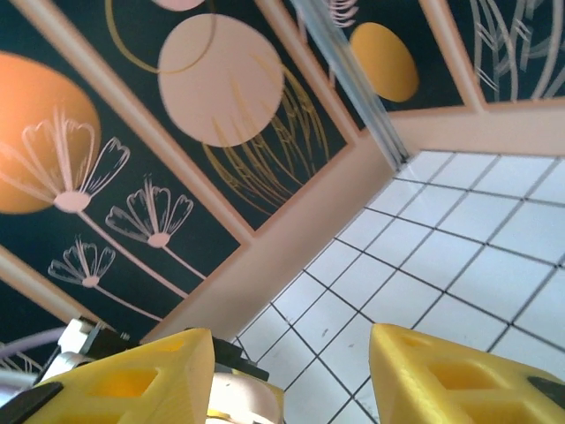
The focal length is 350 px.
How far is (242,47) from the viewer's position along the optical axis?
0.699 meters

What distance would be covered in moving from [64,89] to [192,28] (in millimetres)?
254

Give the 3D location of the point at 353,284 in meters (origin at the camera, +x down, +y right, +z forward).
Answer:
(0.127, 0.131, 0.640)

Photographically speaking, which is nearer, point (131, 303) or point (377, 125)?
point (131, 303)

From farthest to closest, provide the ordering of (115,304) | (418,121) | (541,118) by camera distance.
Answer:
(418,121) → (115,304) → (541,118)

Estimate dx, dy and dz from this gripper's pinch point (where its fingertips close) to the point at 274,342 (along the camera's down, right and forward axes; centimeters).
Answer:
(20.3, -1.6, 56.0)

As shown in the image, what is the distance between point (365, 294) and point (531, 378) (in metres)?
0.560

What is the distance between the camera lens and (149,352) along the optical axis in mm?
75

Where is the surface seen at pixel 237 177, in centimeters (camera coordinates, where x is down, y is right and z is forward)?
(-8.3, -9.5, 75.2)

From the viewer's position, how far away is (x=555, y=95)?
1.631 ft

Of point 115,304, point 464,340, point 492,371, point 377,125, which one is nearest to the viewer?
point 492,371

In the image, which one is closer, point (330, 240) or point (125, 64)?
point (125, 64)

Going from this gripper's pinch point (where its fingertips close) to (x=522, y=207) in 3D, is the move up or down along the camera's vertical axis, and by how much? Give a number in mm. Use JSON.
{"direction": "up", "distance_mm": 48}

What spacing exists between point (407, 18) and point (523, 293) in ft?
1.552

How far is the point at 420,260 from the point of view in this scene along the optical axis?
0.584 meters

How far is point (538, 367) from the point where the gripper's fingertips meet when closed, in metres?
0.414

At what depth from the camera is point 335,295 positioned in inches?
25.48

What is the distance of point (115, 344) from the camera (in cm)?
21.0

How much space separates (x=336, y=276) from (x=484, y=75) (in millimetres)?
428

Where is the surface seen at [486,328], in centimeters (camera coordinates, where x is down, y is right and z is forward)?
(14.2, 25.8, 43.6)

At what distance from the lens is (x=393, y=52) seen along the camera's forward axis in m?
0.673

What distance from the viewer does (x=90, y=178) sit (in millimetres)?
637

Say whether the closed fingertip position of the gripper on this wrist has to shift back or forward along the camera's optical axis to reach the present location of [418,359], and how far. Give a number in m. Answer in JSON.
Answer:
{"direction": "back", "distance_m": 0.024}

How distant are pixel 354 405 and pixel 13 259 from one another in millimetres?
621

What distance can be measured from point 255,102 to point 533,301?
58.9 centimetres

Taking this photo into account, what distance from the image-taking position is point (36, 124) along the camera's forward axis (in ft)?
1.925
